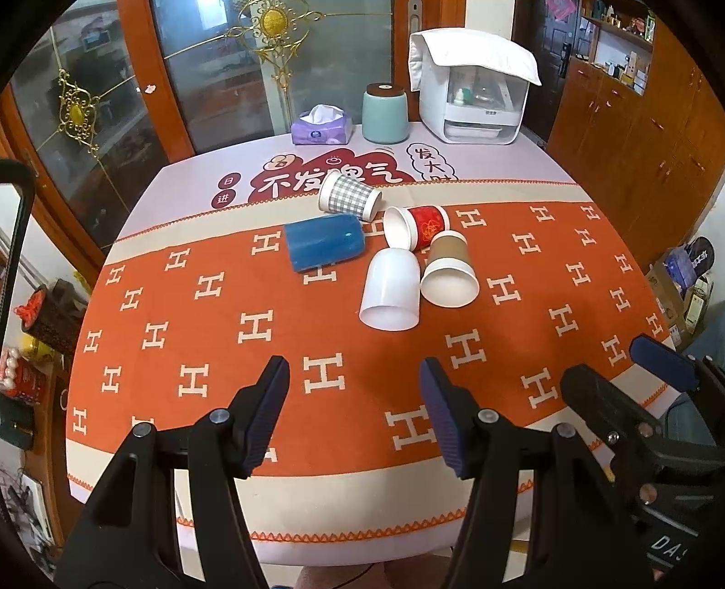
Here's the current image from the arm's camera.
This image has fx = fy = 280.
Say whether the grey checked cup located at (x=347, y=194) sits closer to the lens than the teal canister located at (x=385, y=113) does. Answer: Yes.
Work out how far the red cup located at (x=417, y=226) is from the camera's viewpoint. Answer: Roughly 36.5 centimetres.
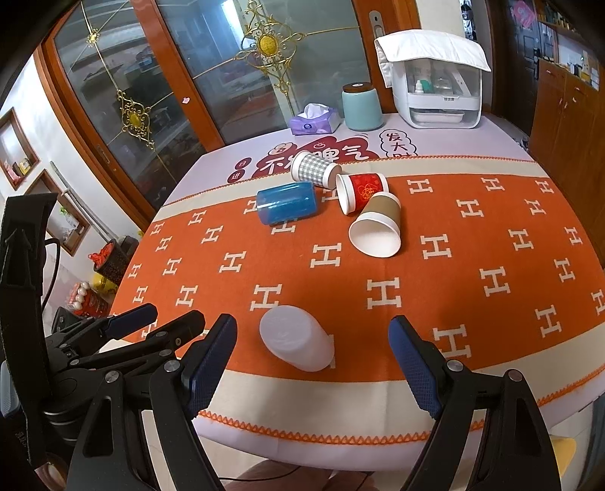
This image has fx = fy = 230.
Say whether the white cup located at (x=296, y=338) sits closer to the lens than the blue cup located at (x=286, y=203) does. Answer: Yes.
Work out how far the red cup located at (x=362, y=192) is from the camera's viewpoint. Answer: Roughly 36.3 centimetres.
